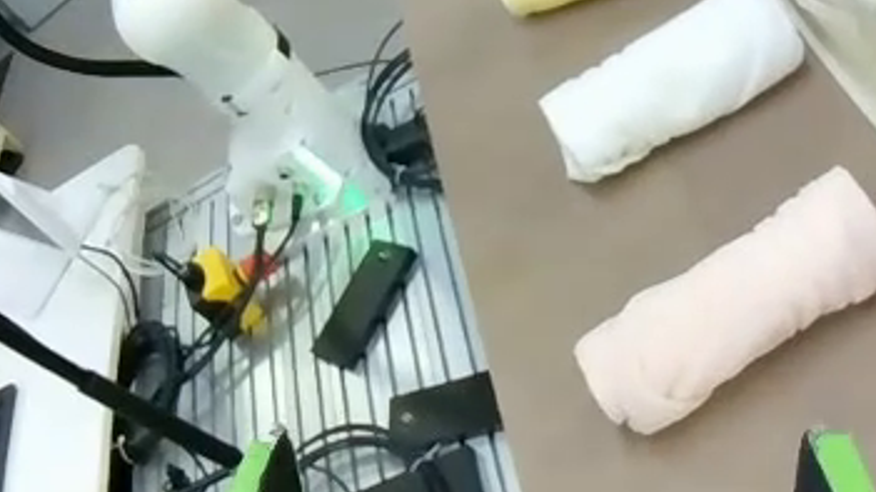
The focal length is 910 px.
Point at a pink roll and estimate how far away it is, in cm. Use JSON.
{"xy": [819, 253], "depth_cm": 54.0}
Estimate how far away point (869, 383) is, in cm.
55.1
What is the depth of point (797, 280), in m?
0.540
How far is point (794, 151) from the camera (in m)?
0.678
